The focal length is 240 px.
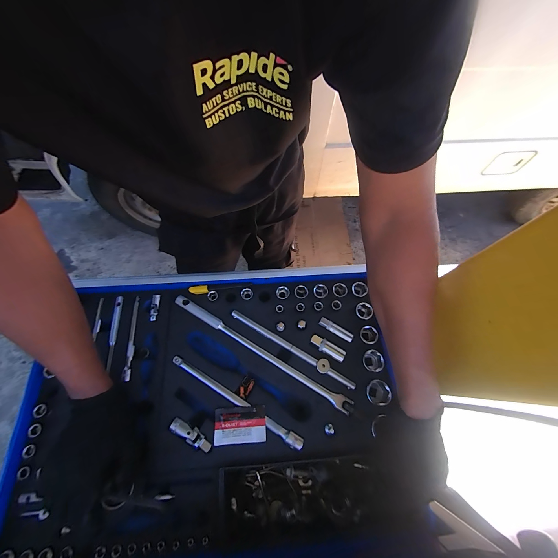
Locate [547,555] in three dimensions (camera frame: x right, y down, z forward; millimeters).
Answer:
(341, 350, 308)

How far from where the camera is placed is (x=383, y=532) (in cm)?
33.8

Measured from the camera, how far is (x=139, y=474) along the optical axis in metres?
0.34

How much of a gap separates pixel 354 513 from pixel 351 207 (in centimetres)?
164.4

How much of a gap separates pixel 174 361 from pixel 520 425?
265.4cm

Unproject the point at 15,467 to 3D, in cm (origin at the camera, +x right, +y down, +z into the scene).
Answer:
(-37.3, 26.8, 34.5)

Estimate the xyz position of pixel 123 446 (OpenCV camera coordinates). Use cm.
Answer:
(-22.5, 24.2, 35.2)

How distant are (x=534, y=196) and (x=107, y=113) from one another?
2.07 m

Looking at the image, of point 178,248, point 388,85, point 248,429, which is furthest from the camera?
point 178,248

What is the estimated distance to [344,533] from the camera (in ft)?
1.14

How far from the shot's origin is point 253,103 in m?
0.23

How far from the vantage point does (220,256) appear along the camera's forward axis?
0.62 m

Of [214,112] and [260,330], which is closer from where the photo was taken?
[214,112]

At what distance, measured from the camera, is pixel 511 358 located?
0.29m

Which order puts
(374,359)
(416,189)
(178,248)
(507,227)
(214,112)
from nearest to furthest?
(214,112), (416,189), (374,359), (178,248), (507,227)

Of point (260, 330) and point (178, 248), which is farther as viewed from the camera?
point (178, 248)

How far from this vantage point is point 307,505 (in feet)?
1.21

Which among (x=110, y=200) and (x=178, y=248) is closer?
(x=178, y=248)

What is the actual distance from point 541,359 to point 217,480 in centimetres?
44.0

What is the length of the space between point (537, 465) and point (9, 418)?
127.18 inches

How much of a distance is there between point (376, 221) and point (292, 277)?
0.20 metres

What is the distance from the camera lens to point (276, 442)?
37.6 cm

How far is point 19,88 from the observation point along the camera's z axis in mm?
178
